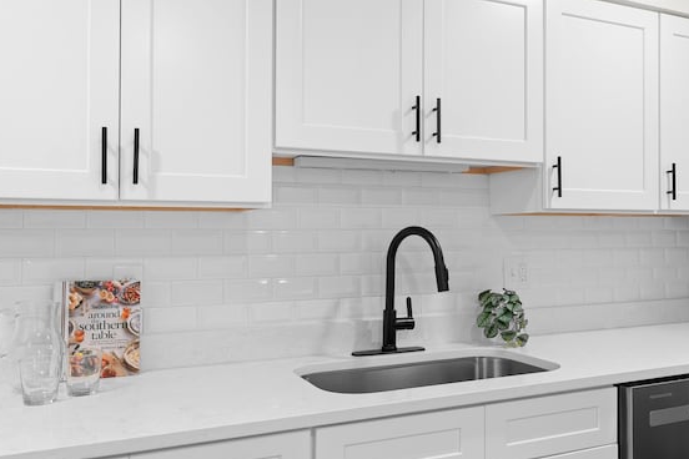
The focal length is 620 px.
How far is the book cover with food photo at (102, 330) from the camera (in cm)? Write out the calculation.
Endpoints: (101, 279), (101, 377)
Actual size ~ 28.8 cm
Size in the image = 377 - 279 = 98 px
Distance from the camera = focal length * actual size / size in the image = 620 * 28.8 / 98 = 182.2 cm
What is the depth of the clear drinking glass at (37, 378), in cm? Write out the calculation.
Endpoints: (39, 344), (39, 405)
Actual size ~ 15.0 cm
Size in the image = 405 - 344 = 61 px
Distance from the camera = focal length * actual size / size in the image = 620 * 15.0 / 61 = 152.5 cm
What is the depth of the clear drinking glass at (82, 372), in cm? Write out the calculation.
Endpoints: (84, 348), (84, 395)
Actual size ~ 12.1 cm
Size in the image = 395 - 348 = 47 px
Distance from the camera = focal length * actual size / size in the image = 620 * 12.1 / 47 = 159.6 cm
